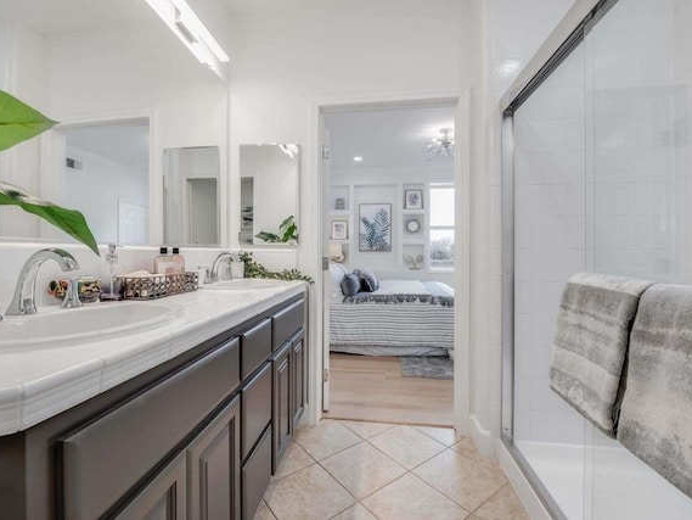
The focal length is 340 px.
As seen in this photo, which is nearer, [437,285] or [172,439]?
[172,439]

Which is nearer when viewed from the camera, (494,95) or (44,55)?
(44,55)

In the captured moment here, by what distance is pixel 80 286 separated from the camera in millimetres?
1050

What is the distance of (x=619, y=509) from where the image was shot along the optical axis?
3.73ft

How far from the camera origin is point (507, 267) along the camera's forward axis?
1744mm

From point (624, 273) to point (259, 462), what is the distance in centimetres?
144

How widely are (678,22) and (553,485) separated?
1796mm

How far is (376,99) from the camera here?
79.6 inches

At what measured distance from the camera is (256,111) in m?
2.12

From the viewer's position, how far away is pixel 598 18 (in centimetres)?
113

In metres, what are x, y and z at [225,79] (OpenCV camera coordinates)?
(-0.76, -1.13, 2.10)

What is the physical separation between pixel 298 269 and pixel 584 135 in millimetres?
1591

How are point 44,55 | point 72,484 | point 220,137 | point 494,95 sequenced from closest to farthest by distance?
point 72,484
point 44,55
point 494,95
point 220,137

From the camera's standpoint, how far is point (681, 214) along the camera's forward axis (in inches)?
46.4

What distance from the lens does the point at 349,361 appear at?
323 cm

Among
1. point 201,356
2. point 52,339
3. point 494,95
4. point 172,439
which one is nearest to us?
point 52,339

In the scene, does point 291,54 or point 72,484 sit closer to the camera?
point 72,484

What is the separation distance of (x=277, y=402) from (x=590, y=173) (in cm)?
160

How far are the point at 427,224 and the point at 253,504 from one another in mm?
4904

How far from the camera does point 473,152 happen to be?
1933mm

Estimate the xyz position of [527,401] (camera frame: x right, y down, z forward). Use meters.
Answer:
(0.89, 0.70, 1.71)

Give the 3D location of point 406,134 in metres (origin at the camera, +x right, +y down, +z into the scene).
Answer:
(0.74, -1.54, 4.20)

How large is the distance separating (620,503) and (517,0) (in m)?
2.16
